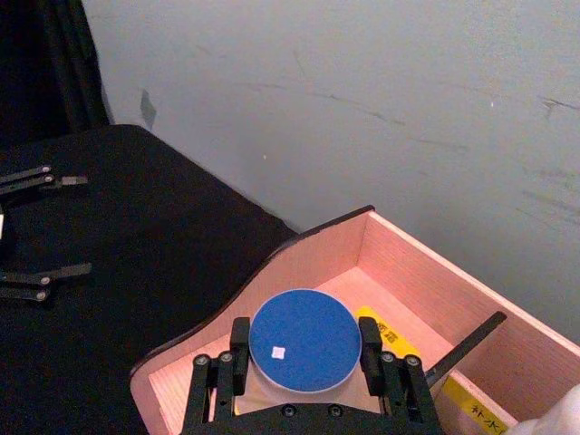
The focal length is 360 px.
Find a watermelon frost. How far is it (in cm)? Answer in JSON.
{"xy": [301, 343], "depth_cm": 14.5}
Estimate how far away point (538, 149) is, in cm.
23.1
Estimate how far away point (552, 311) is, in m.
0.266
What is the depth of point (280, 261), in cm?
22.9
